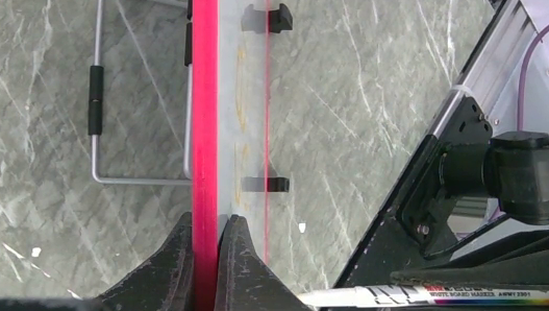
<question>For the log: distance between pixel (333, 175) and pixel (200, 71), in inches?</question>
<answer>~15.0 inches</answer>
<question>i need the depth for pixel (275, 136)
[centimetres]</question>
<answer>~43.5 centimetres</answer>
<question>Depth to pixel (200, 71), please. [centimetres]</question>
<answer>~10.4 centimetres</answer>
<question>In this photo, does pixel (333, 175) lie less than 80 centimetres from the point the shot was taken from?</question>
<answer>Yes</answer>
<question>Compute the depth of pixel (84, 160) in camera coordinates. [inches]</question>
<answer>~13.1 inches</answer>
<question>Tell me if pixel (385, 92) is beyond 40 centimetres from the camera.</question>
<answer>Yes</answer>
